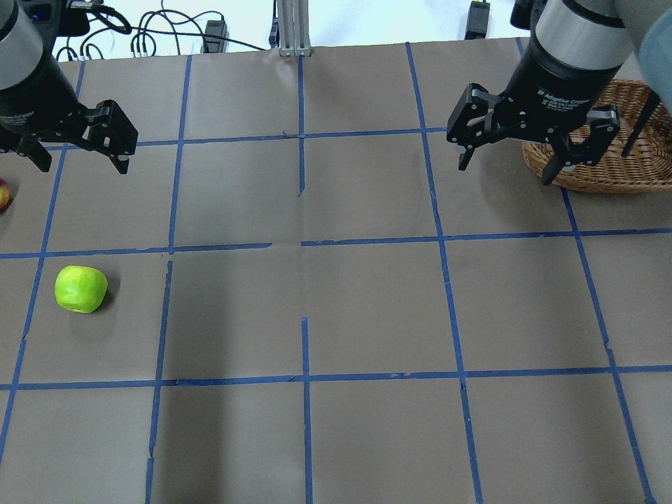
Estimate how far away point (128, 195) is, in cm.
94.7
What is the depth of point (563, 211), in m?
0.880
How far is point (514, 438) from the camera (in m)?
0.734
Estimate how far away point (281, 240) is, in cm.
88.9
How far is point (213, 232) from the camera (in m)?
0.905
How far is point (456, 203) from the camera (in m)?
0.901
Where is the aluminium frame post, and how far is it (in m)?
(293, 15), 0.971 m
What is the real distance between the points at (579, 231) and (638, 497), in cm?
42.2
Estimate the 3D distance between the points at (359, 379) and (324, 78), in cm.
63.0
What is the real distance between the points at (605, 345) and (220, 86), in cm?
86.6
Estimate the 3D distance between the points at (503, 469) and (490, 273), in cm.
30.9
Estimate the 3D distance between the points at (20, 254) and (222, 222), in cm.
37.7
